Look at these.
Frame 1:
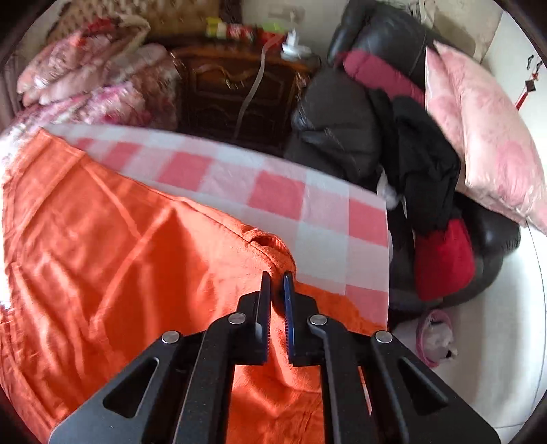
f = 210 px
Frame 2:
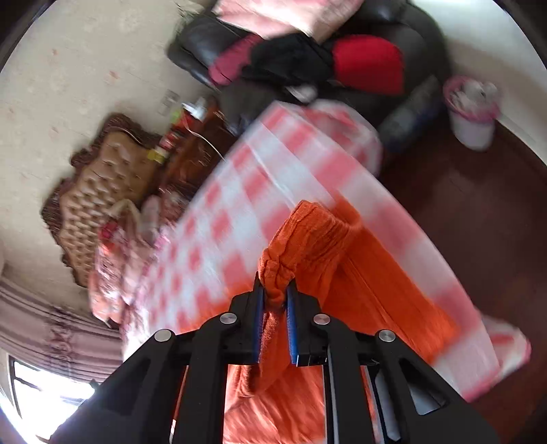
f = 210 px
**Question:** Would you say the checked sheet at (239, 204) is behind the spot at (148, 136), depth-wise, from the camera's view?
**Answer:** No

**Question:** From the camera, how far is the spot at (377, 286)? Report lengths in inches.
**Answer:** 7.0 inches

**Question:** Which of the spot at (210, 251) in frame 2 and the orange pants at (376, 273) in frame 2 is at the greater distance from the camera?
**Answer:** The spot at (210, 251) in frame 2

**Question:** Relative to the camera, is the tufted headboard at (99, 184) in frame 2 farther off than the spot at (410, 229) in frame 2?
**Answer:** Yes

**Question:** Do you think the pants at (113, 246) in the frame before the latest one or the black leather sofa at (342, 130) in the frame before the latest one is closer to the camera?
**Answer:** The pants

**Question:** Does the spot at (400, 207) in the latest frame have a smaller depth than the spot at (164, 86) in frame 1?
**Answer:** Yes

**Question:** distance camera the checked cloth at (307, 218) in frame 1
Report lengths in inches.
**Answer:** 8.6 inches

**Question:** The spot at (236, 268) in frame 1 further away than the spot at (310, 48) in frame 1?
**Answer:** No

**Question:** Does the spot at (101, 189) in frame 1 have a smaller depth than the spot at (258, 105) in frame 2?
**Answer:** Yes

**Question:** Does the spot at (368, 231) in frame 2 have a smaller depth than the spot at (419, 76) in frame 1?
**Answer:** Yes

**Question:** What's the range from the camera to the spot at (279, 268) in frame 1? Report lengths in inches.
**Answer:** 4.9 inches

